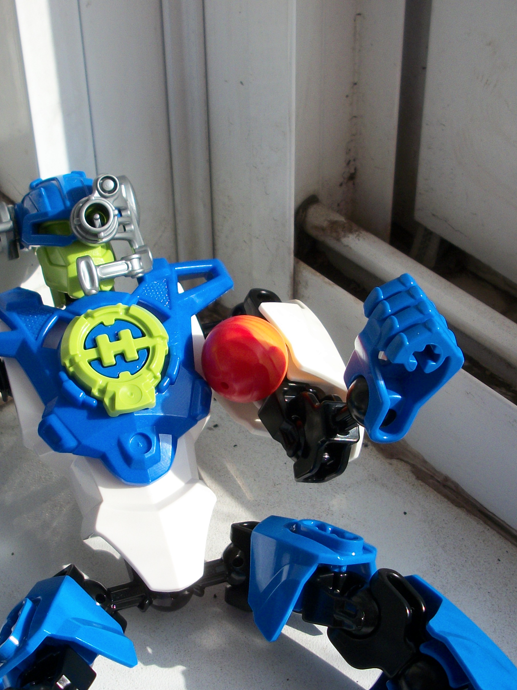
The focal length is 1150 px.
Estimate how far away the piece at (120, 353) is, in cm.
22.5
